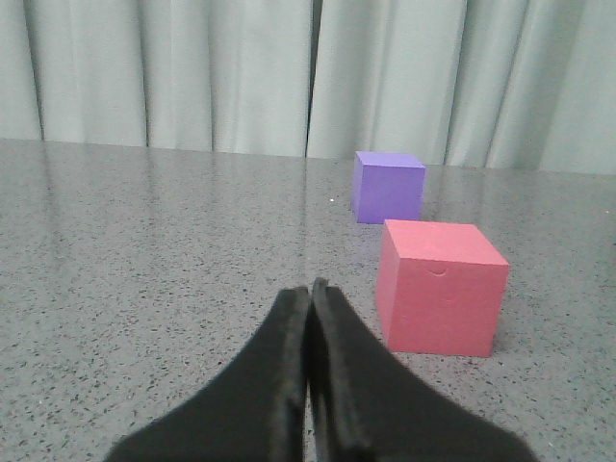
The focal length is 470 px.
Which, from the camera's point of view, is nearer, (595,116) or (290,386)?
(290,386)

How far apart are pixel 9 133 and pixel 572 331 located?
2.494 ft

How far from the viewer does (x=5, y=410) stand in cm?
21.4

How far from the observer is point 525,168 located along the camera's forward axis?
742mm

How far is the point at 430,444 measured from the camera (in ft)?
0.19

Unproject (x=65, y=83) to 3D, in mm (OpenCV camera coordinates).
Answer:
(-351, -182, 687)

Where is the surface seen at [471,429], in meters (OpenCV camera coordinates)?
(0.021, 0.029, 0.062)

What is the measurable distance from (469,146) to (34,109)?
64.9 centimetres

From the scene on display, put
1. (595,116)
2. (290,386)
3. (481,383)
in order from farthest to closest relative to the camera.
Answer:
1. (595,116)
2. (481,383)
3. (290,386)

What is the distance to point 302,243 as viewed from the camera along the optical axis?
41.1cm

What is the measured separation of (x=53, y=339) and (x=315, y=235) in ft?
0.75

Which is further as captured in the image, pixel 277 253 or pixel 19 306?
pixel 277 253

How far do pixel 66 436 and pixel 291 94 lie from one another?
55.9 centimetres

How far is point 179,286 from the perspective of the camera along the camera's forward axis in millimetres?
329

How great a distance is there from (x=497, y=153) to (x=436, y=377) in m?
0.55

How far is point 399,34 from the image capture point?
0.66m

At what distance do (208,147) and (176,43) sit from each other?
152mm

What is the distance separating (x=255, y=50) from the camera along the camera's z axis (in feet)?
2.20

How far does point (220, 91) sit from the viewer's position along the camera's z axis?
0.69 meters

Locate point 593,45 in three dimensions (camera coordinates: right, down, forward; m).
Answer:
(0.406, -0.234, 0.678)

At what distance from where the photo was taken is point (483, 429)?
0.06m

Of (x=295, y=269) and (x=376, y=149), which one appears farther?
(x=376, y=149)

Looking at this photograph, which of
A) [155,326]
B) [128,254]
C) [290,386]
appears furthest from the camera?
[128,254]
